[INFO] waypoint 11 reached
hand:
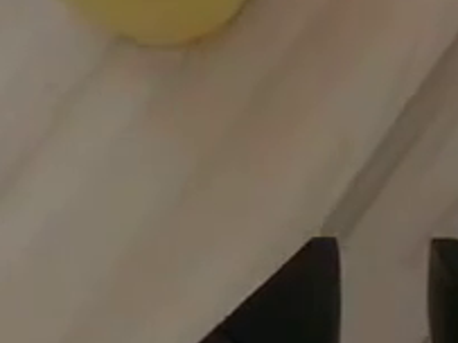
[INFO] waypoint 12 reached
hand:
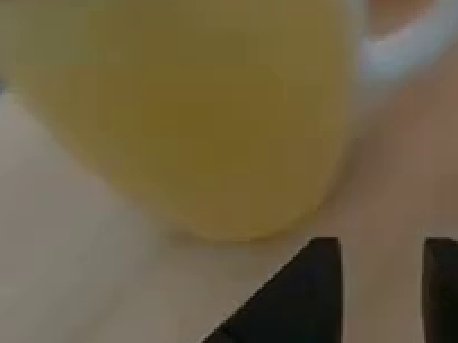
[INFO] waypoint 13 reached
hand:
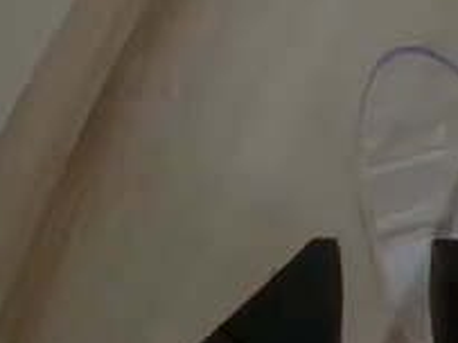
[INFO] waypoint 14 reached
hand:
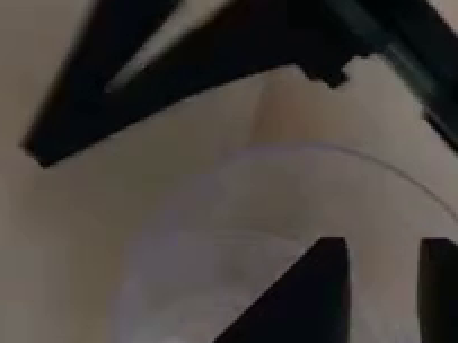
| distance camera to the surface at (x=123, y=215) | 210 mm |
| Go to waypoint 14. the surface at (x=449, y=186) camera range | 248 mm |
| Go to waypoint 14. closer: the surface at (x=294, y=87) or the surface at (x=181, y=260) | the surface at (x=181, y=260) |
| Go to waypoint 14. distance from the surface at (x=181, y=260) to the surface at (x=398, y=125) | 93 mm |
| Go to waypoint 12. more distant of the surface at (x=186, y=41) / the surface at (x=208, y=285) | the surface at (x=208, y=285) |
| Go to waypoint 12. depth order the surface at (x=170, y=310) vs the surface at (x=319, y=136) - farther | the surface at (x=170, y=310) |
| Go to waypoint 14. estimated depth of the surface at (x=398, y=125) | 251 mm |
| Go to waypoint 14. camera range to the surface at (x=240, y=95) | 236 mm |
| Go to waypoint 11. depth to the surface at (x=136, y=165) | 243 mm |
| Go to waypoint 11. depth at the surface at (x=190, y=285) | 226 mm |
